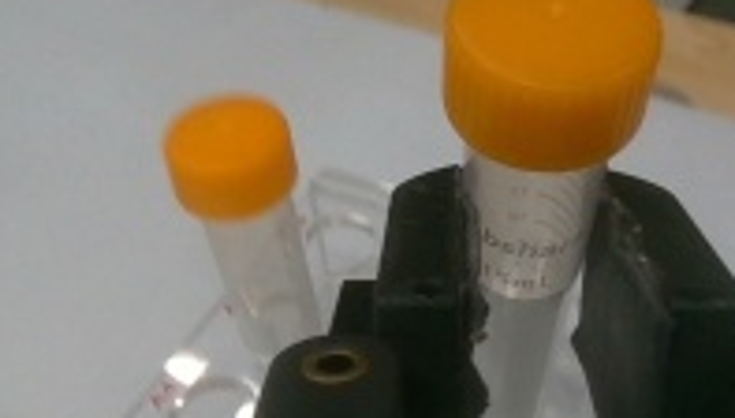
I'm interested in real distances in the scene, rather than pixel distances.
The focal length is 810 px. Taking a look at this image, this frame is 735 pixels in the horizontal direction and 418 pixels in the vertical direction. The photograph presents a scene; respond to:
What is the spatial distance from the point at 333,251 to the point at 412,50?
0.191 m

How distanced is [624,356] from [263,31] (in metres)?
0.319

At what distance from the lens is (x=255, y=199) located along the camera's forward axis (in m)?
0.134

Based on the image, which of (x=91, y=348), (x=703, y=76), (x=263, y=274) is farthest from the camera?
(x=703, y=76)

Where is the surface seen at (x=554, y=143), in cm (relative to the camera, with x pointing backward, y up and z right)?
(-6.5, 0.5, 1.5)

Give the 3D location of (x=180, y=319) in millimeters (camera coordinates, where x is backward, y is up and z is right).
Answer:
(-264, -35, -58)

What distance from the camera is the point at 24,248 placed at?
0.292m

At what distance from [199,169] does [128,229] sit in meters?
0.173

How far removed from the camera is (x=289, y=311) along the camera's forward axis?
15.8 centimetres

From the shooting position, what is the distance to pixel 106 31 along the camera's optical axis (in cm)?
38.8

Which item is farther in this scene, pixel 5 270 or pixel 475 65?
pixel 5 270

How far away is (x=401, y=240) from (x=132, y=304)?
8.10 inches

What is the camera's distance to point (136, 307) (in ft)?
0.881

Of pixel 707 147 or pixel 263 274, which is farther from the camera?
pixel 707 147

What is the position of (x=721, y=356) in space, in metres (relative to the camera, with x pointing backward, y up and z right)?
(-0.069, -0.013, 0.031)

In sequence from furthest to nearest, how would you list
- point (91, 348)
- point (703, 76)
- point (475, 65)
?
point (703, 76), point (91, 348), point (475, 65)

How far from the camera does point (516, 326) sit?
9.5cm

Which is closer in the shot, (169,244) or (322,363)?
(322,363)

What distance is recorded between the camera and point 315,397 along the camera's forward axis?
66mm

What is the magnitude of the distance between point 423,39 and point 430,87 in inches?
1.42

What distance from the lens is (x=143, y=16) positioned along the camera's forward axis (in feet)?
1.292

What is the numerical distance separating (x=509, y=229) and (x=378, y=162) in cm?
23.0

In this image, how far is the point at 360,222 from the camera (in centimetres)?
18.8
